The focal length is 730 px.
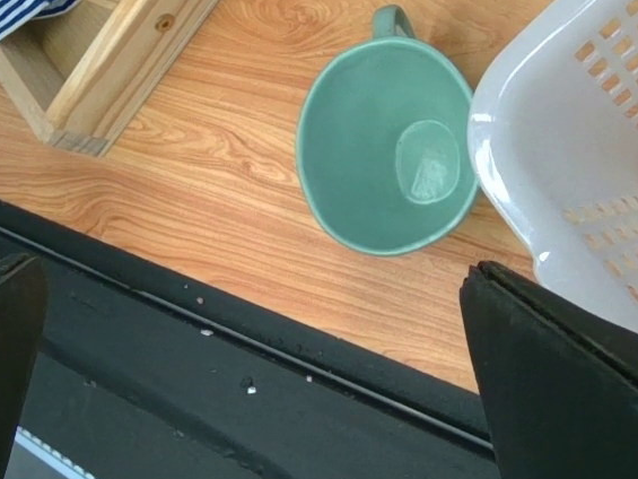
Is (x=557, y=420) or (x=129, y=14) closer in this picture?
(x=557, y=420)

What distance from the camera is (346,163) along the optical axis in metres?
0.350

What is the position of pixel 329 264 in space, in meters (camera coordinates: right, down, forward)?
(0.004, 0.013, 0.396)

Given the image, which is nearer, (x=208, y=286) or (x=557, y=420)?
(x=557, y=420)

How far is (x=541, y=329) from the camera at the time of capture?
11.2 centimetres

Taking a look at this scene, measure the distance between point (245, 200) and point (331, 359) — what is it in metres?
0.103

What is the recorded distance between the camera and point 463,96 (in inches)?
12.16

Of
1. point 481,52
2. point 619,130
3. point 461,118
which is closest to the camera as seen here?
point 619,130

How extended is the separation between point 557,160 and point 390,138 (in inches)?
4.70

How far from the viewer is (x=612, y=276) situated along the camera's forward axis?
0.235m

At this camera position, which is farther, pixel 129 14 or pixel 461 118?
pixel 129 14

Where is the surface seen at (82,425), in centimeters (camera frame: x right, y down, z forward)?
(-15.4, 12.1, 47.1)

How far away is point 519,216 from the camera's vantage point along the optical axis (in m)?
0.238

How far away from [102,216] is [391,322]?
0.710 feet

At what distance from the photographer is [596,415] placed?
0.311 ft

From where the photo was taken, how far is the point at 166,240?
1.479ft

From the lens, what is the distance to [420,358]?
0.369 meters

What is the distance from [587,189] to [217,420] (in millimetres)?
250

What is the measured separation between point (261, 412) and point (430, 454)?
0.097 metres

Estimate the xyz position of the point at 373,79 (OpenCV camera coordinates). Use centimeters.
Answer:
(2.5, -7.5, 33.8)

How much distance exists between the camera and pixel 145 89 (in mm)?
453

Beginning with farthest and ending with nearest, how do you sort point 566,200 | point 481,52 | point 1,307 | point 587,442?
1. point 481,52
2. point 566,200
3. point 1,307
4. point 587,442

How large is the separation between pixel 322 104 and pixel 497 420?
228 millimetres
